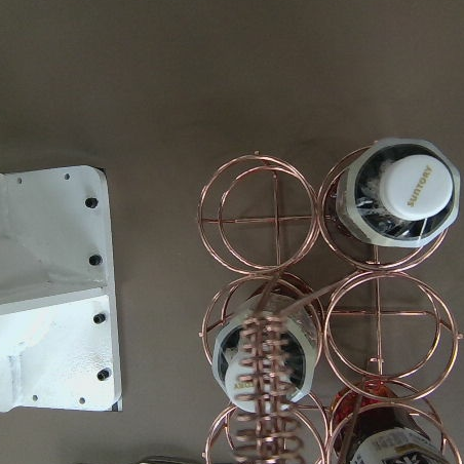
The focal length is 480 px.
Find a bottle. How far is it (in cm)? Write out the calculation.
Position in the image: (397, 192)
Edge pixels: (394, 245), (401, 139)
Span in pixels = sqrt((401 - 394)**2 + (245 - 139)**2) = 106 px
Physical span ~ 5.8 cm
Depth = focal length * physical span / span in pixels = 480 * 5.8 / 106 = 26.3 cm
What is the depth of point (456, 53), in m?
0.407
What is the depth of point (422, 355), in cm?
42.6
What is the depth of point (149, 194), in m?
0.485
